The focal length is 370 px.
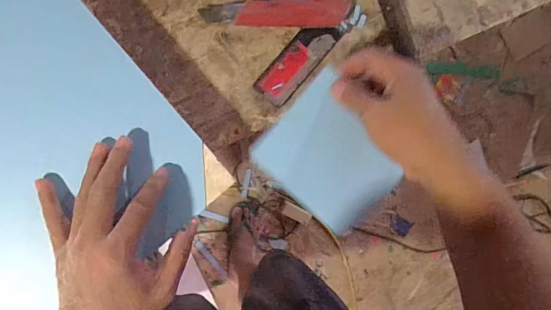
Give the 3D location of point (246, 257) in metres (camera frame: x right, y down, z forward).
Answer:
(-0.098, 0.340, 1.209)

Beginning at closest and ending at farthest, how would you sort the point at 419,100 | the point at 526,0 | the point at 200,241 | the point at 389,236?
1. the point at 419,100
2. the point at 526,0
3. the point at 200,241
4. the point at 389,236

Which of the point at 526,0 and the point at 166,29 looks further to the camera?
the point at 526,0

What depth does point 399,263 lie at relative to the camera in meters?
1.326

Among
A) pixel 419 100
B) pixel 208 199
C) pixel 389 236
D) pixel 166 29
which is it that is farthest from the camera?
pixel 389 236

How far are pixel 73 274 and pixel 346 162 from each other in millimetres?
267

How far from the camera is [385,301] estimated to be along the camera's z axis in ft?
4.110

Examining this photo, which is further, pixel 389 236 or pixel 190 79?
pixel 389 236

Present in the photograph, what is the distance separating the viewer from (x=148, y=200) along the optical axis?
1.074ft

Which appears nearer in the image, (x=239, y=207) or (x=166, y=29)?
(x=166, y=29)

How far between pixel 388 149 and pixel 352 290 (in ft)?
3.442

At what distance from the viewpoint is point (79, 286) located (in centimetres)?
29.3

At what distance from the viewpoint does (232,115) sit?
42.7cm

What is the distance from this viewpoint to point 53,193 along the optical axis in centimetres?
33.6

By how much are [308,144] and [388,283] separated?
1.146m

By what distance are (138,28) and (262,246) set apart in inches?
37.12

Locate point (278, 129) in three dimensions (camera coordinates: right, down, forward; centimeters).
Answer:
(0.3, -2.5, 36.3)

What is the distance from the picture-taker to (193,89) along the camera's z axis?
0.417 m

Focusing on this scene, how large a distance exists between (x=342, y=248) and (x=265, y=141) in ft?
3.248

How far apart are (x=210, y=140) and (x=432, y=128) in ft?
0.771

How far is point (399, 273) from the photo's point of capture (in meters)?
1.323

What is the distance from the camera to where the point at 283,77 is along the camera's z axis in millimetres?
423

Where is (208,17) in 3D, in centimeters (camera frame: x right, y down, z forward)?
(-7.7, -15.8, 41.8)
